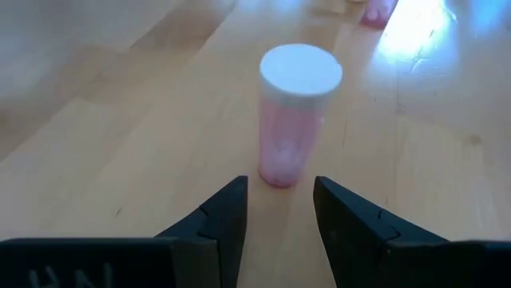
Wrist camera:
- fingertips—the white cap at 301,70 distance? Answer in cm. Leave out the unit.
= 5.1
